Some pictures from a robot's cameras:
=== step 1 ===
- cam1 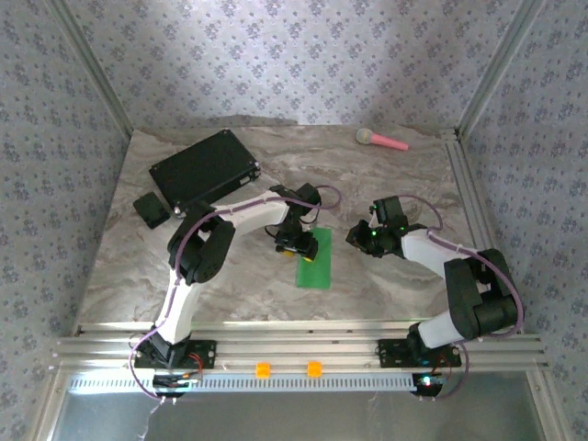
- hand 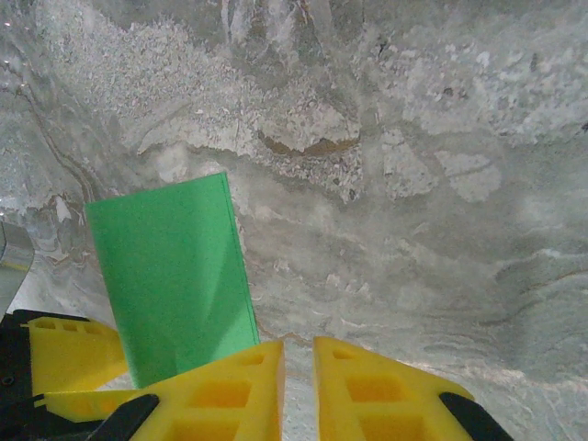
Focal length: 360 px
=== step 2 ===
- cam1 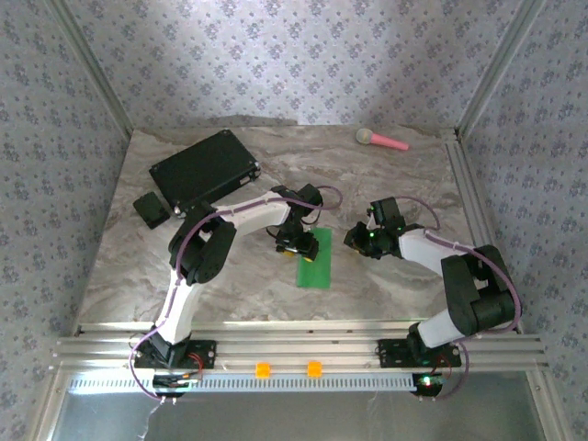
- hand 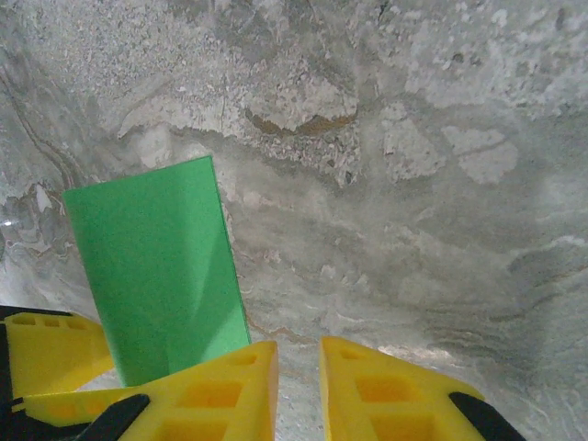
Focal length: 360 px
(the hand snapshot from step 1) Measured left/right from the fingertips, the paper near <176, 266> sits 2.2 inches left.
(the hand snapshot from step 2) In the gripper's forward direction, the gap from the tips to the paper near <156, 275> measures 2.8 inches.
